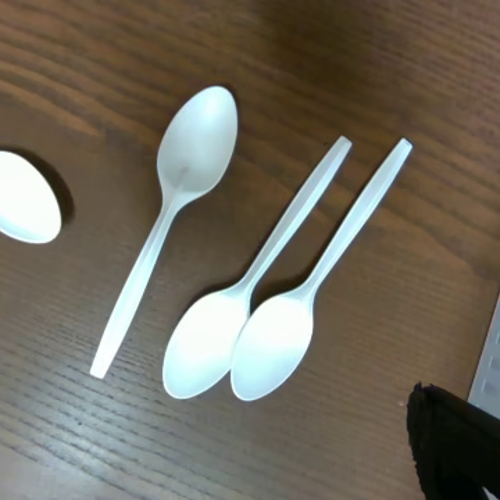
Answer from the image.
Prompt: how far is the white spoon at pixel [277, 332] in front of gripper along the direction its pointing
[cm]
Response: 12.5 centimetres

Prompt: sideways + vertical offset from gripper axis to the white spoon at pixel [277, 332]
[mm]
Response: Right by 46 millimetres, then down by 72 millimetres

